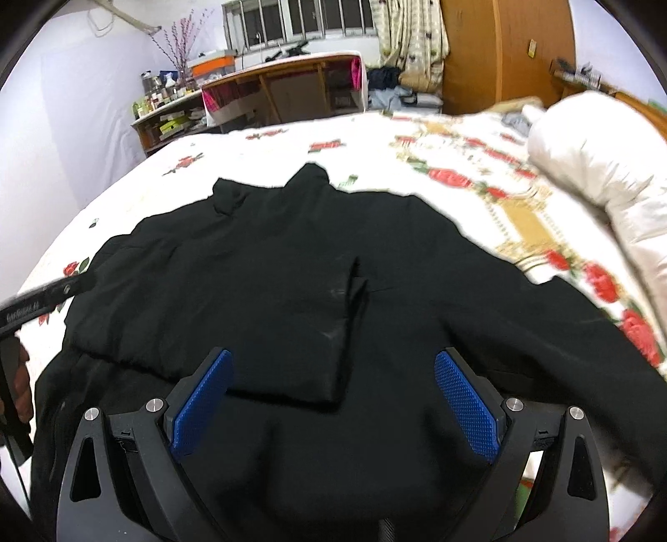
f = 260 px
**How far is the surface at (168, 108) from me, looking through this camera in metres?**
1.149

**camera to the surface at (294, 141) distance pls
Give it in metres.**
0.689

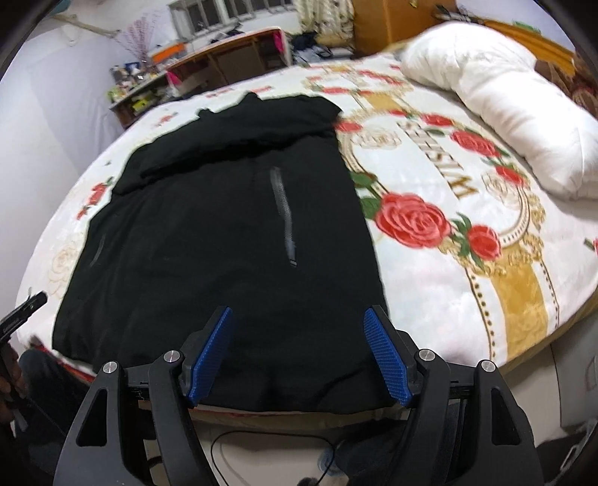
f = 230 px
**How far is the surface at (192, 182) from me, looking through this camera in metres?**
0.323

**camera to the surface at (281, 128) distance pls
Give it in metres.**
0.340

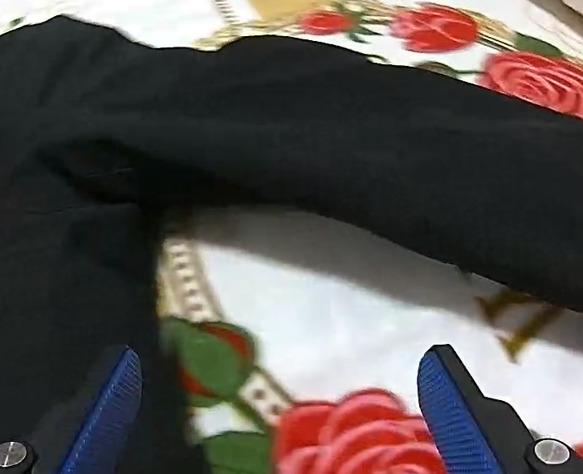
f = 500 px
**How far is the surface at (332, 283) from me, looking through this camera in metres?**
0.251

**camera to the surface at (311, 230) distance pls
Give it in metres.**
0.272

